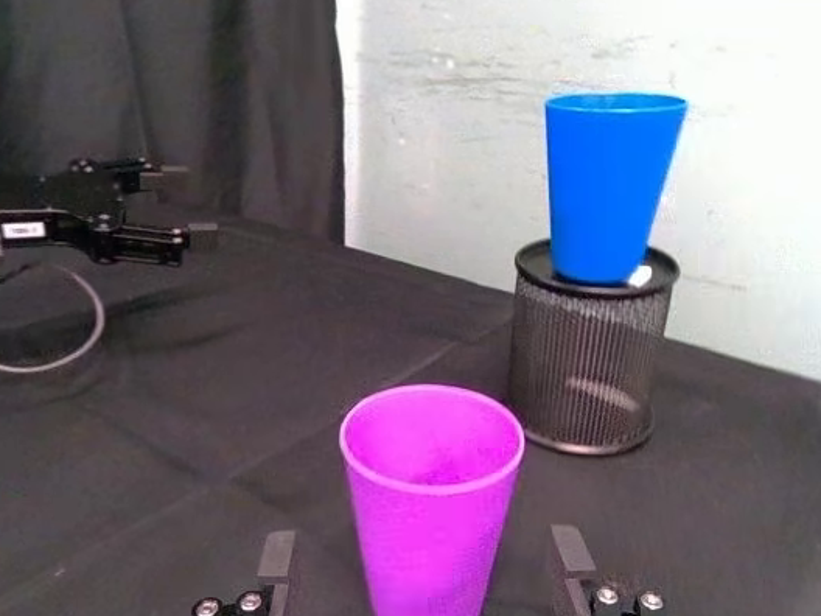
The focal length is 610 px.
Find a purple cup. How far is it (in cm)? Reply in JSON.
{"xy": [431, 450], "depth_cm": 24.3}
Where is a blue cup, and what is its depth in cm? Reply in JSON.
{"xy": [611, 142], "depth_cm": 26.1}
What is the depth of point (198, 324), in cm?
49.6
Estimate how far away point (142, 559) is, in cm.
26.7
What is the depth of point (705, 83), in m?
0.653
